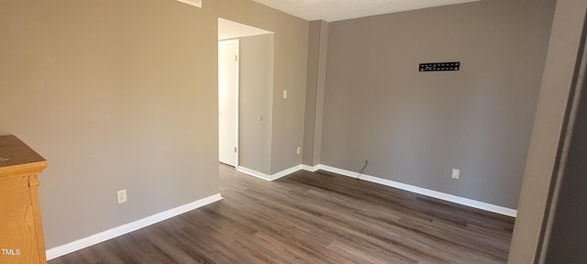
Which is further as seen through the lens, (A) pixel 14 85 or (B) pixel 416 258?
(B) pixel 416 258

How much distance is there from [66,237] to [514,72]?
13.8ft

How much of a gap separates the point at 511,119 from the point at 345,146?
6.41 ft

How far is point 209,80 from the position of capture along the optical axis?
2.79m

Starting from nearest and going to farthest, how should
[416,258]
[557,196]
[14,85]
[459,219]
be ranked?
[557,196] → [14,85] → [416,258] → [459,219]

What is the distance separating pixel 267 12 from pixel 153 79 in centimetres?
160

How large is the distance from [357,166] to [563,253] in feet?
12.1

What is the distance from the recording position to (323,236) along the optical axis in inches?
96.2

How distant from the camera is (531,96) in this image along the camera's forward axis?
2.70 m

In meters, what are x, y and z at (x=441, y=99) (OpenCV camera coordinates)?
(1.73, -0.38, 3.21)

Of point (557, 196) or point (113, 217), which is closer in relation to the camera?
point (557, 196)

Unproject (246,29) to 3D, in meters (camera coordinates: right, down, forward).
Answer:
(-0.57, -1.23, 3.30)

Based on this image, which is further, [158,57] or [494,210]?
[494,210]

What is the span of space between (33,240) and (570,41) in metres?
1.74

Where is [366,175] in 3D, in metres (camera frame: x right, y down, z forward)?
(1.04, 0.62, 3.92)

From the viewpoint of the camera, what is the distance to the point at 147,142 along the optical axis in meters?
2.41

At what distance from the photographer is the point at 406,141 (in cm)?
352

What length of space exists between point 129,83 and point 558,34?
2503 millimetres

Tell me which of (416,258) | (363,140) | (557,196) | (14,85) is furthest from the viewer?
(363,140)

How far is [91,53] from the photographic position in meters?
1.99

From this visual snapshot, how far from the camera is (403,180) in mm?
3625

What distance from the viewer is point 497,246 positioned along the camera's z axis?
238 centimetres

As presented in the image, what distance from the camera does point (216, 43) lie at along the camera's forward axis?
277 centimetres
